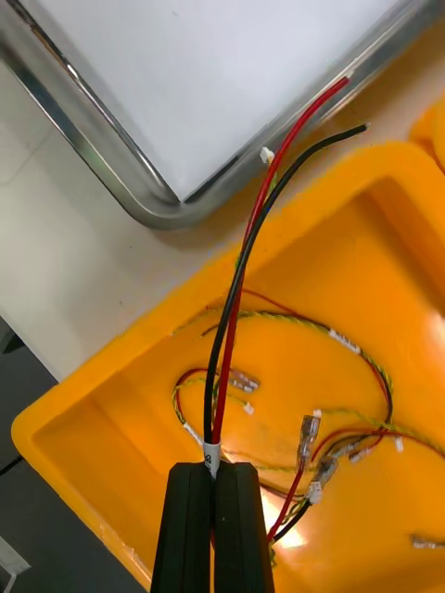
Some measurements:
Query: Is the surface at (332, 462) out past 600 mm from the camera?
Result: No.
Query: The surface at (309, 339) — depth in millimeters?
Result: About 254 mm.
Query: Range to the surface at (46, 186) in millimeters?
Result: About 268 mm.
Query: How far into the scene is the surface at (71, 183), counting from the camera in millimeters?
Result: About 263 mm.
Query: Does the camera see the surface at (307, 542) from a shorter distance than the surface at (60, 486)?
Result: No.
